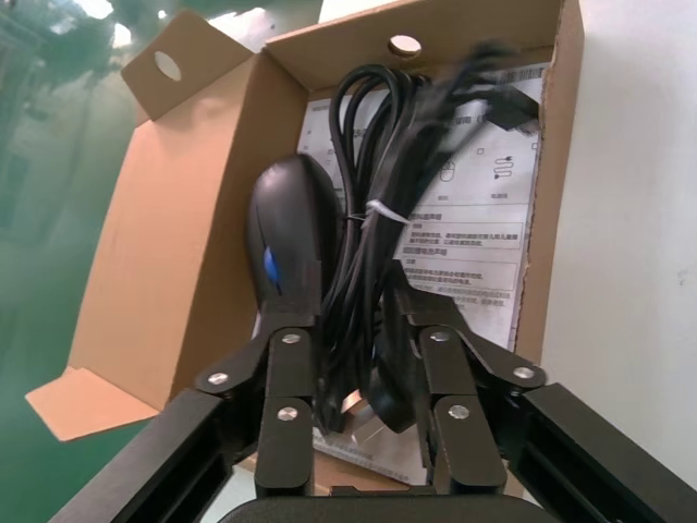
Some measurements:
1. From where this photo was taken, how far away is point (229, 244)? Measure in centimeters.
29.6 centimeters.
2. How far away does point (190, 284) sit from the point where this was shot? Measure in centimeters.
28.4 centimeters.
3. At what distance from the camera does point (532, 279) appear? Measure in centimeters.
20.3 centimeters.
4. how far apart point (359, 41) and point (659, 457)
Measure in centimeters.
25.3 centimeters.
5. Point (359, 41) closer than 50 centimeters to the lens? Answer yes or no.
Yes.
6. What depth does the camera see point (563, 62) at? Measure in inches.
8.5 inches.
